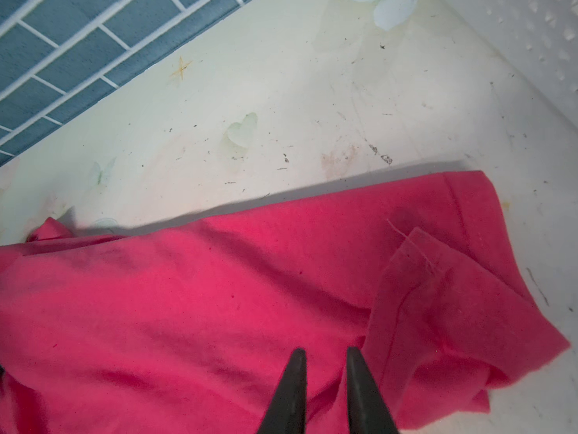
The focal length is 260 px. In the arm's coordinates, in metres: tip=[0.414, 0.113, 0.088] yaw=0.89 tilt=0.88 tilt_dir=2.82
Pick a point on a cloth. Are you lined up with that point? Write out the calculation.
Cloth: at (144, 333)
Where the gripper would land if it went straight down: (360, 341)
Error right in the image ≈ -0.159 m
Error up in the image ≈ 0.000 m
Image right, in the arm's axes = (cos(yaw), sin(yaw)) = (cos(0.89), sin(0.89)) = (0.629, 0.777)
Image up, in the arm's axes = (-sin(yaw), cos(yaw)) = (-0.777, 0.629)
Move = error right × image right + error up × image up = -0.159 × (0.629, 0.777) + 0.000 × (-0.777, 0.629) = (-0.100, -0.124) m
Target = tip + move = (0.414, 0.113) + (-0.100, -0.124) = (0.314, -0.011) m
Distance to move = √((-0.100)² + (-0.124)²) = 0.159 m
Lined up (within 0.02 m)? 0.159 ≥ 0.02, so no
